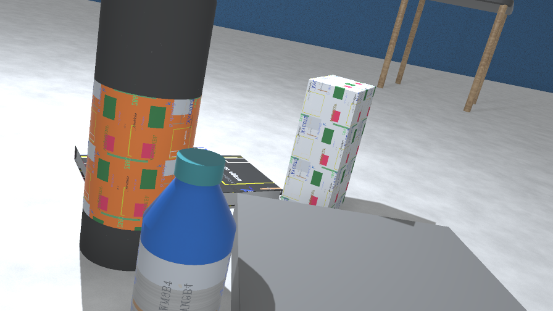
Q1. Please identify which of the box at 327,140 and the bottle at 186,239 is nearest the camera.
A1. The bottle

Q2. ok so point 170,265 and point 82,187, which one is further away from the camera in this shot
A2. Point 82,187

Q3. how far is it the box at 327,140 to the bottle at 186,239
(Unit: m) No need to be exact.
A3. ~0.30 meters

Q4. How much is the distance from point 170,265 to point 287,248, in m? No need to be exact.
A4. ~0.16 meters

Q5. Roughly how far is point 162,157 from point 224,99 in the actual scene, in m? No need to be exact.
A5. ~0.77 meters

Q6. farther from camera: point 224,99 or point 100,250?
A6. Point 224,99

